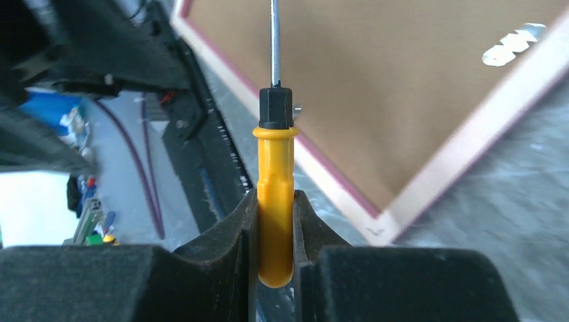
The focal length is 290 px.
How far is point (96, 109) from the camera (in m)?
0.634
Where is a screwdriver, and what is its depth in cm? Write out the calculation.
Location: (275, 132)
Edges: (258, 143), (293, 143)
Span in the image = 293 - 258 = 35 px
True span ~ 1.4 cm
Depth = focal length * true span / span in the image = 290 * 1.4 / 35 = 11.6 cm
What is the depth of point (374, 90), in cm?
18.8
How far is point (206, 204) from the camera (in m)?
0.348
